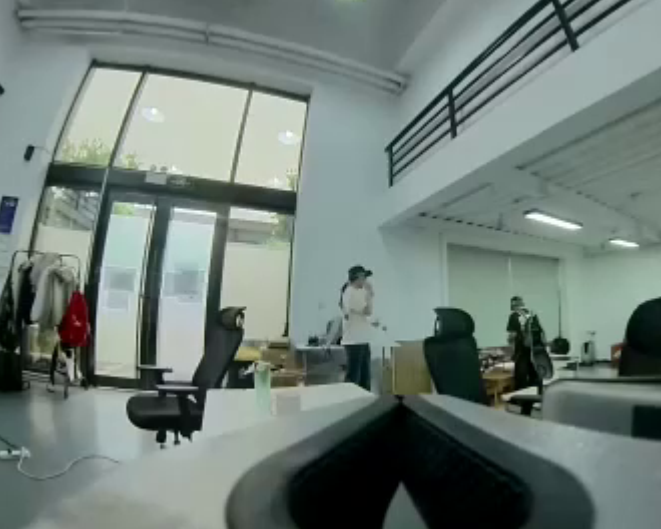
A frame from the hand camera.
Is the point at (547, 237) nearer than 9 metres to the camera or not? Yes.
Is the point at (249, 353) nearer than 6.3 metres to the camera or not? Yes.
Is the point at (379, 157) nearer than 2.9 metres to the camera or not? No.
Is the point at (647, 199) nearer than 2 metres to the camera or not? No.
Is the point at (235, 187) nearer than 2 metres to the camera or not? No.
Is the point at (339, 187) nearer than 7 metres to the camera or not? Yes.
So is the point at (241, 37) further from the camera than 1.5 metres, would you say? Yes.
